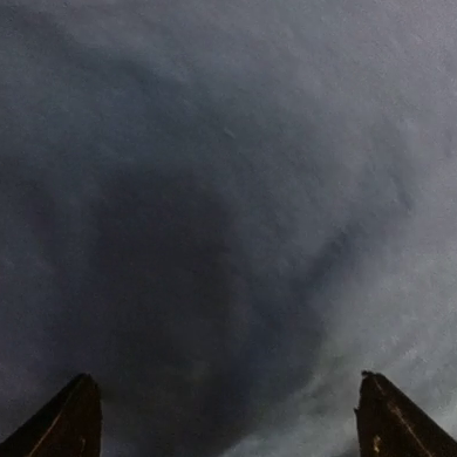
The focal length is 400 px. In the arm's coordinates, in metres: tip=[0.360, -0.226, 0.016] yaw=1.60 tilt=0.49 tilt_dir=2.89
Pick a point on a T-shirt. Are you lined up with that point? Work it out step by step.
T-shirt: pixel (222, 166)
Spot straight below the gripper: (222, 378)
Error right in the picture ≈ 0.001 m
Error up in the picture ≈ 0.059 m
Picture right, in the arm's axes = (cos(yaw), sin(yaw)) = (cos(1.60), sin(1.60)) = (-0.029, 1.000)
Picture up, in the arm's axes = (-sin(yaw), cos(yaw)) = (-1.000, -0.029)
Move = error right × picture right + error up × picture up = 0.001 × (-0.029, 1.000) + 0.059 × (-1.000, -0.029) = (-0.059, -0.001) m
New position = tip + move = (0.360, -0.226) + (-0.059, -0.001) = (0.301, -0.227) m
Length of the move = √((-0.059)² + (-0.001)²) = 0.059 m
Lined up (within 0.02 m)? 0.059 ≥ 0.02, so no
